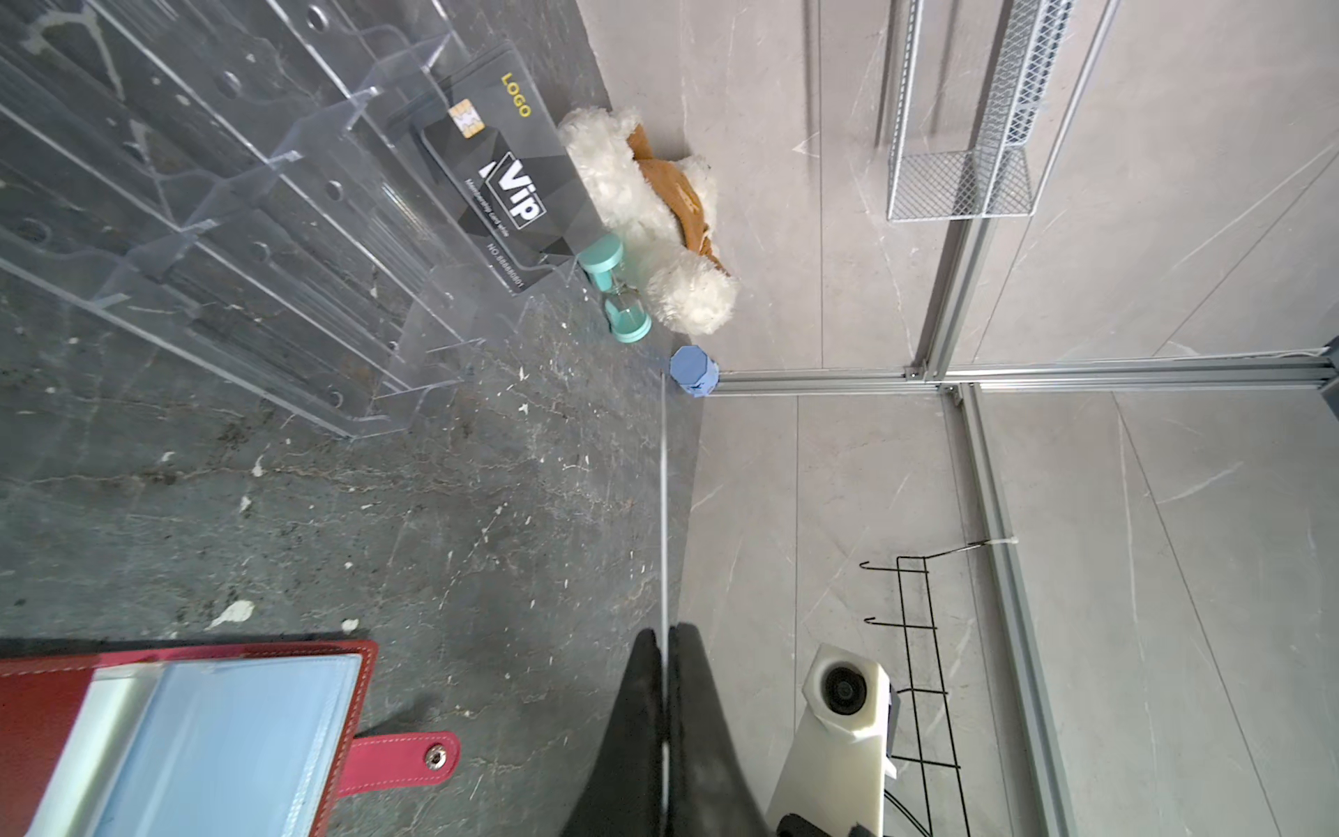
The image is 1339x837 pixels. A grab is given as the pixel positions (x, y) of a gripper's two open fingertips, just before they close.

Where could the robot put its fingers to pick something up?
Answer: [[380, 812], [407, 704]]

